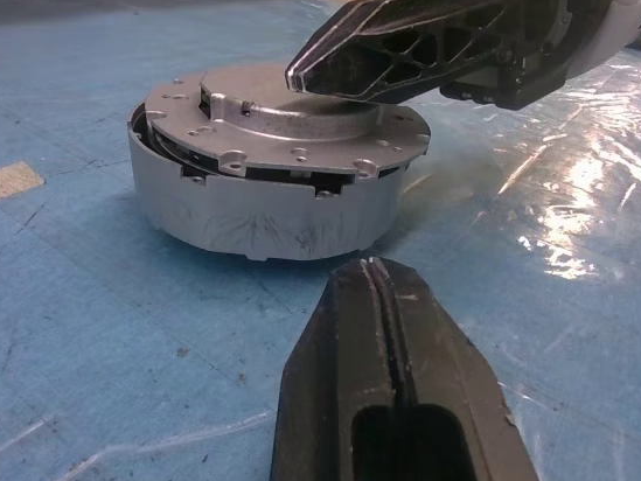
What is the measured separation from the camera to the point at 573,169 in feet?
0.779

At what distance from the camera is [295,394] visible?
6.3 cm

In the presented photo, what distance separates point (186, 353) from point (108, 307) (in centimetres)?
2.8

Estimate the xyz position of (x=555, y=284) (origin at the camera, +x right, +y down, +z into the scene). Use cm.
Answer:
(7.8, 1.5, 15.3)

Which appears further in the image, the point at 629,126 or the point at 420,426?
the point at 629,126

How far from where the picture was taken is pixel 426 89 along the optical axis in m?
0.138

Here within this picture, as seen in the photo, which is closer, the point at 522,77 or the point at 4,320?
the point at 4,320

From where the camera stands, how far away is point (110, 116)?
0.785 feet

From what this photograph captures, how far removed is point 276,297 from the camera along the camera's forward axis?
5.20 inches

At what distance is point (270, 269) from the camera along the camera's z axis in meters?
0.143

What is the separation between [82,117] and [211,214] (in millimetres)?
151

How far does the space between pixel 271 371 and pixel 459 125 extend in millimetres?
217

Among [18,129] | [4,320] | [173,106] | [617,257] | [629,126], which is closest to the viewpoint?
[4,320]

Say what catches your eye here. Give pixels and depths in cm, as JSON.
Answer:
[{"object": "housing wall", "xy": [257, 215], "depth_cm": 12.7}, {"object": "lid", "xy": [286, 120], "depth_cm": 13.1}]

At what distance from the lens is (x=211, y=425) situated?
3.78 inches

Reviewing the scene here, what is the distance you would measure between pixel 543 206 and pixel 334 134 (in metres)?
0.114

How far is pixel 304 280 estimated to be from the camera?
0.140 metres

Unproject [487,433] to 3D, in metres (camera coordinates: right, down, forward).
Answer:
(0.021, 0.024, 0.057)
